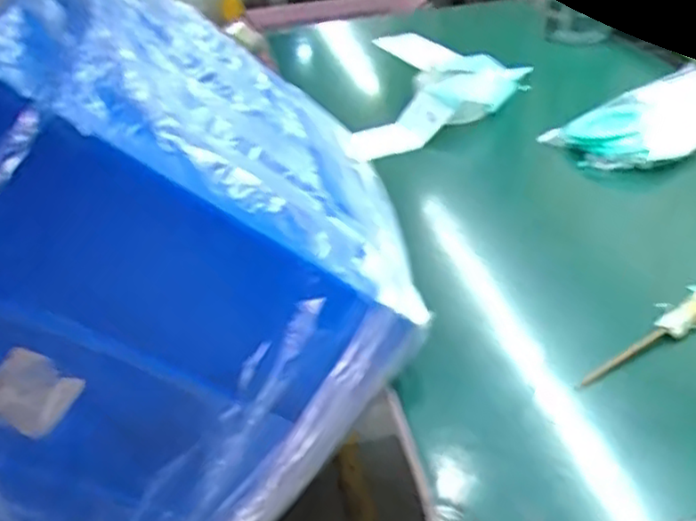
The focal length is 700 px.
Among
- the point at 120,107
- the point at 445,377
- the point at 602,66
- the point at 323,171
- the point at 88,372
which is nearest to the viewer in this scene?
the point at 120,107

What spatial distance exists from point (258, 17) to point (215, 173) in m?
1.847

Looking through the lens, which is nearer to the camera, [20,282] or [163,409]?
[20,282]

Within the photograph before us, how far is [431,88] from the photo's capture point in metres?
1.006

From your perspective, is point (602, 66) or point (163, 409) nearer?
point (163, 409)

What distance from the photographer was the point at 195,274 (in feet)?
1.742

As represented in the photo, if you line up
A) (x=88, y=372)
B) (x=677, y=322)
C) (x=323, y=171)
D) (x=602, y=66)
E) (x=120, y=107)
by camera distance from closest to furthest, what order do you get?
1. (x=120, y=107)
2. (x=88, y=372)
3. (x=677, y=322)
4. (x=323, y=171)
5. (x=602, y=66)

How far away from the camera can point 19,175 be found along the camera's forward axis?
0.418 meters

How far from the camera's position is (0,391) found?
1.645 feet

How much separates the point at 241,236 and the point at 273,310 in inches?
2.54

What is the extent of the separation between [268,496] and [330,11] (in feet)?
6.514

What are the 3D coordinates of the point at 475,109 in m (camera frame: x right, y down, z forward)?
(0.176, -0.208, 0.971)

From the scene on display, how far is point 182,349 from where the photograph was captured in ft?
1.777

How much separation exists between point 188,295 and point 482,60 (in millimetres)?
792

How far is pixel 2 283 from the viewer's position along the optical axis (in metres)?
0.456

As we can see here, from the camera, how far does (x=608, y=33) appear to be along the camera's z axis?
1.232 metres

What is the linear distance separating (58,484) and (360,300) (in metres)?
0.284

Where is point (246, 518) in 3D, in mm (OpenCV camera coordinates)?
(-84, 214, 581)

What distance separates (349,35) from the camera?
2.338 m

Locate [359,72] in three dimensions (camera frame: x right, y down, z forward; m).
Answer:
(0.038, -0.635, 2.373)

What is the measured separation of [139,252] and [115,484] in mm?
206

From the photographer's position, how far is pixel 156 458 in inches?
22.92

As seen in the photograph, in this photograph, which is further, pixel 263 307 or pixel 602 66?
pixel 602 66
